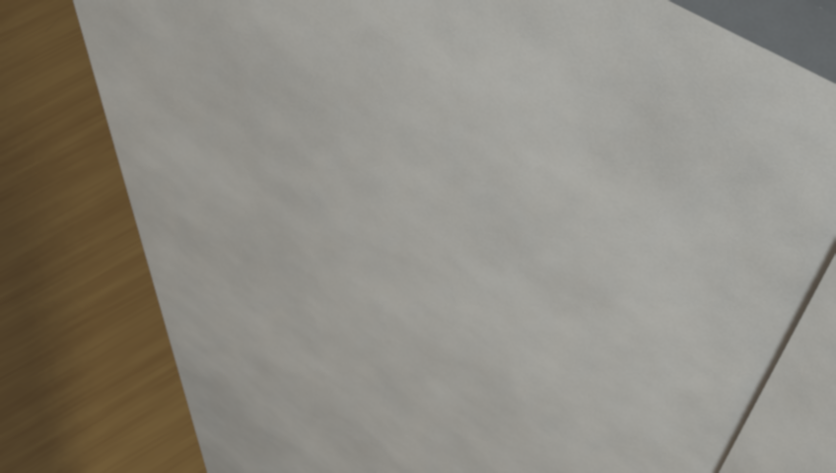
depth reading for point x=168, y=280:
69.6 centimetres.
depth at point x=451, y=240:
50.2 centimetres.
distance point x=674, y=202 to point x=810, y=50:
7.8 centimetres.
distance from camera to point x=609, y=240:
44.3 centimetres.
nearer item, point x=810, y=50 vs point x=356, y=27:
Point x=810, y=50.
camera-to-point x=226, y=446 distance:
85.7 centimetres.
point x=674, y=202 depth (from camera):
40.9 centimetres.
